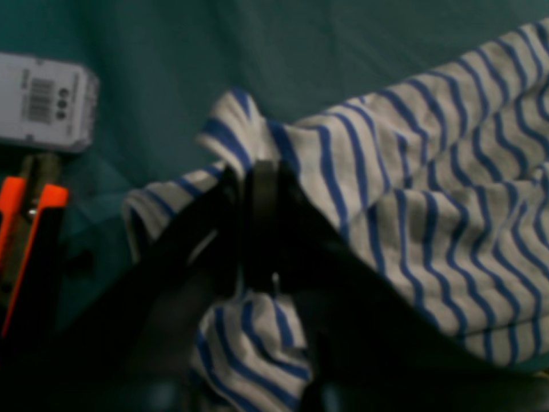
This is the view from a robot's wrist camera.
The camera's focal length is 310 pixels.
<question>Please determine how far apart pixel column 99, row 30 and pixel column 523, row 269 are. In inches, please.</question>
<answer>Straight line: 12.3 in.</answer>
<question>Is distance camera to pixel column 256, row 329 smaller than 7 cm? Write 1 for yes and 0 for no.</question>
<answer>0</answer>
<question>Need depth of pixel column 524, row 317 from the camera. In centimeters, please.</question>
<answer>Its depth is about 20.7 cm.</answer>
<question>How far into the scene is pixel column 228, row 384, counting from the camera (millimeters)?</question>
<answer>Close to 156 mm.</answer>
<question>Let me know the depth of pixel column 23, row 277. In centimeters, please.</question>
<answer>That's 16.2 cm.</answer>
